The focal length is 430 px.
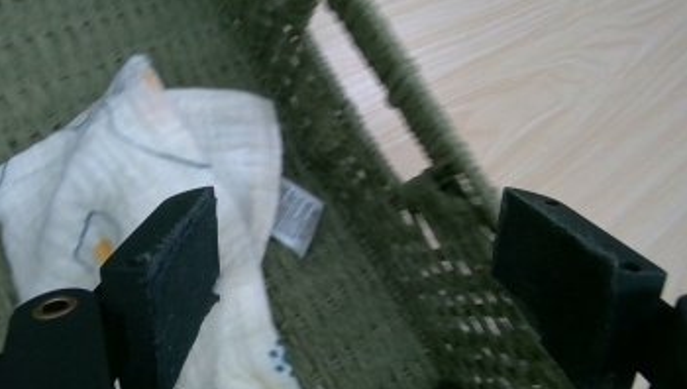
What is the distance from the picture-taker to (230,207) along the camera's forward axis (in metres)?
0.18

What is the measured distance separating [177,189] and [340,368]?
126mm

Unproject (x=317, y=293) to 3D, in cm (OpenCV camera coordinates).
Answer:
(-1.4, 5.3, 22.8)

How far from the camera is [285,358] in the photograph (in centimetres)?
18.0

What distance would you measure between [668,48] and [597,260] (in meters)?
0.44

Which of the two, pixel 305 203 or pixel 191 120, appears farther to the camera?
pixel 305 203

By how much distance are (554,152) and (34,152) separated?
0.32 meters

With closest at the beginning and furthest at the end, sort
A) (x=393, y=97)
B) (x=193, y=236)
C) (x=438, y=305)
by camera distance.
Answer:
(x=193, y=236)
(x=393, y=97)
(x=438, y=305)

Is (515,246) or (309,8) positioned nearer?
(515,246)

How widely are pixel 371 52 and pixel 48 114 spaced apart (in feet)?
0.56

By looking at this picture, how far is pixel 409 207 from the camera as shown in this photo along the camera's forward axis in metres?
0.18

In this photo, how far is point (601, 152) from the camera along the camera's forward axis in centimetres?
33.4

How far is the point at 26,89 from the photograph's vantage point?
8.18 inches

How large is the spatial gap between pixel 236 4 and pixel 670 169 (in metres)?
0.35

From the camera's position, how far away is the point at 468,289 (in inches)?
7.07

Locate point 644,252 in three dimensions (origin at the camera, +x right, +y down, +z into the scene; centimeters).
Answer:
(21.8, 4.2, 32.0)

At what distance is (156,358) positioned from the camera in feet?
0.22

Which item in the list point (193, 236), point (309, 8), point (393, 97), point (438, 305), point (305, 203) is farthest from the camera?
point (305, 203)

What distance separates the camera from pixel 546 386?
0.17 m

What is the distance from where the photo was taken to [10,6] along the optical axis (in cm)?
21.6

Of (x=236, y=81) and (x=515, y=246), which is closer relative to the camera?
(x=515, y=246)

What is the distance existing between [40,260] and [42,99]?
0.313ft

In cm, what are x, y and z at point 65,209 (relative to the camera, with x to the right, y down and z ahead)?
(-10.7, 0.6, 15.8)
